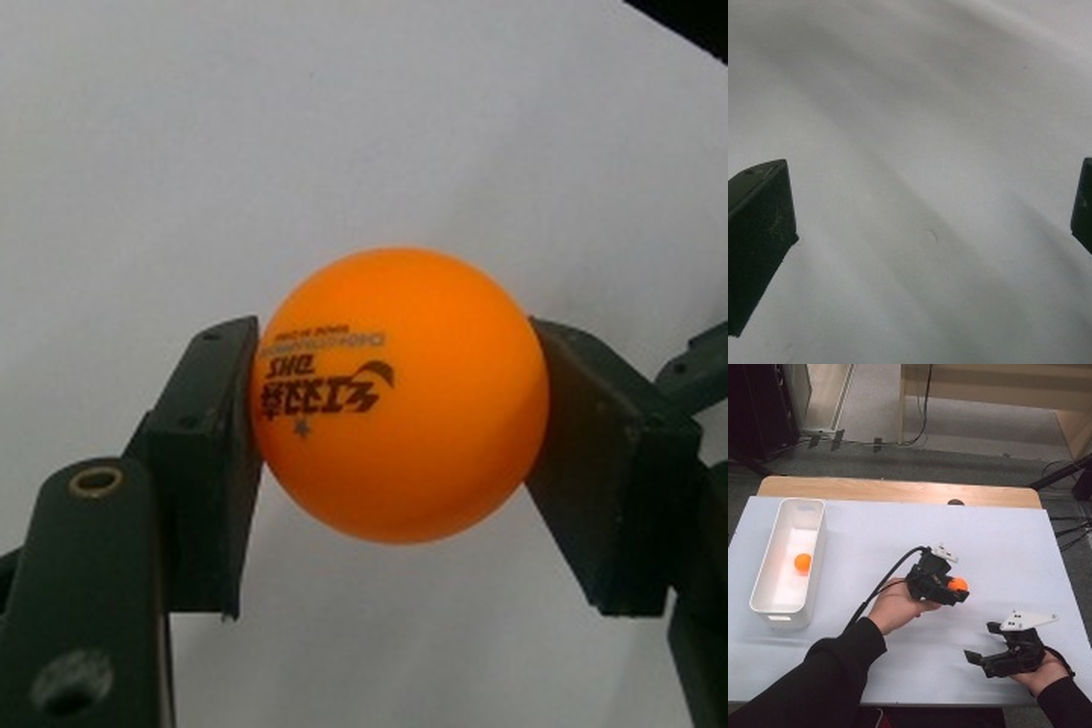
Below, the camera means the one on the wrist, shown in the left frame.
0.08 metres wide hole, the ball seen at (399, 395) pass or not Yes.
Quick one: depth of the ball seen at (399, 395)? ~7.7 centimetres.
